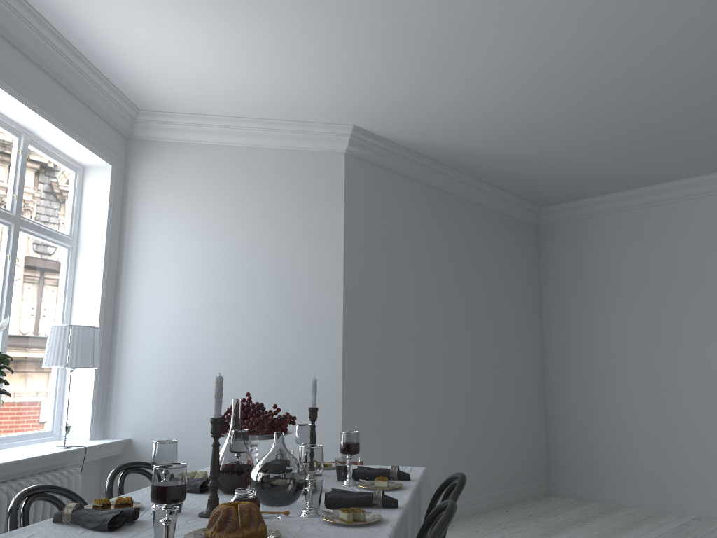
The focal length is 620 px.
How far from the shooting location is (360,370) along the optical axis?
5.06m

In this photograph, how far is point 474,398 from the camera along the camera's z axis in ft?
20.4

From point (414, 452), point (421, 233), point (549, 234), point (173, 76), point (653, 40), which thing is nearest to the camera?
point (653, 40)

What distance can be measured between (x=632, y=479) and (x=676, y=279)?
84.4 inches

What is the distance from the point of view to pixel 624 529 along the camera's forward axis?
543 cm

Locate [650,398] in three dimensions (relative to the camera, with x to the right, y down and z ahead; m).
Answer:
(3.06, 1.35, 6.50)

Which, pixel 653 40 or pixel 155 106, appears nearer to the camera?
pixel 653 40

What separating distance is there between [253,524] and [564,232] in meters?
6.50

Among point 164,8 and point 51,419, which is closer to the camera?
point 164,8

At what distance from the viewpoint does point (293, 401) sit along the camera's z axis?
15.8 ft

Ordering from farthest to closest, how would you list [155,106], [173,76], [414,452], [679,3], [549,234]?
[549,234]
[414,452]
[155,106]
[173,76]
[679,3]

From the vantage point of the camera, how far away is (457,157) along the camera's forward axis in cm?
586

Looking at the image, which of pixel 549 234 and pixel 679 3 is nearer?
pixel 679 3

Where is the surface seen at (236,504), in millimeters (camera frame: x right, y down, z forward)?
(-333, 641, 1690)

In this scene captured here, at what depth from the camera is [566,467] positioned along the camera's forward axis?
7.01m

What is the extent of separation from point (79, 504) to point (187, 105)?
3.57m

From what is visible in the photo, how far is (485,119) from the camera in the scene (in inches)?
197

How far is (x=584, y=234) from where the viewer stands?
23.8 ft

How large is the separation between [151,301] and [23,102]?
1.69 m

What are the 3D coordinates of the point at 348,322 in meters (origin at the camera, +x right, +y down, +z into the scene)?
(-0.08, 0.43, 5.03)

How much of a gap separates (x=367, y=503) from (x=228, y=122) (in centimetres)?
367

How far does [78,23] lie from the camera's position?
370cm

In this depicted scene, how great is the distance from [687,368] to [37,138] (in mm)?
6197
